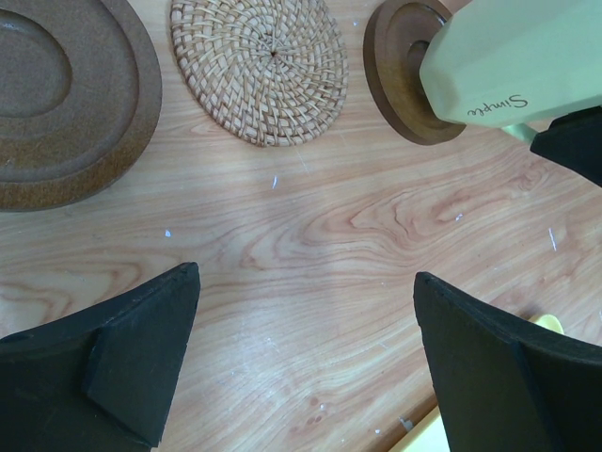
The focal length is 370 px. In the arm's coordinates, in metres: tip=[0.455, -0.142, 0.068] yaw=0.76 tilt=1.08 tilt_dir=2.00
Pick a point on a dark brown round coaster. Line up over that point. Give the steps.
Dark brown round coaster: pixel (402, 28)
Where the gripper would land: (252, 273)
Offset right in the picture ≈ 0.098 m
Offset up in the picture ≈ 0.172 m
Picture right, in the arm's axes = (cos(yaw), sin(yaw)) = (cos(0.76), sin(0.76)) = (0.725, 0.689)
Picture up, in the arm's axes = (-sin(yaw), cos(yaw)) = (-0.689, 0.725)
Move = offset right × picture right + offset up × picture up = 0.098 × (0.725, 0.689) + 0.172 × (-0.689, 0.725) = (-0.047, 0.192) m
Goal = tip + move = (0.455, -0.142) + (-0.047, 0.192) = (0.408, 0.050) m
Length of the move = √((-0.047)² + 0.192²) = 0.198 m
Lined up to begin with (within 0.02 m)? 0.198 ≥ 0.02, so no
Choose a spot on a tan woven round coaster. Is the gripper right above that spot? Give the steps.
Tan woven round coaster: pixel (264, 65)
Where the gripper would land: (252, 273)
Offset right in the picture ≈ -0.002 m
Offset up in the picture ≈ 0.112 m
Picture right, in the arm's axes = (cos(yaw), sin(yaw)) = (cos(0.76), sin(0.76)) = (0.725, 0.689)
Picture up, in the arm's axes = (-sin(yaw), cos(yaw)) = (-0.689, 0.725)
Move = offset right × picture right + offset up × picture up = -0.002 × (0.725, 0.689) + 0.112 × (-0.689, 0.725) = (-0.079, 0.080) m
Goal = tip + move = (0.455, -0.142) + (-0.079, 0.080) = (0.376, -0.062) m
Length of the move = √((-0.079)² + 0.080²) = 0.112 m
Lined up (within 0.02 m)? 0.112 ≥ 0.02, so no
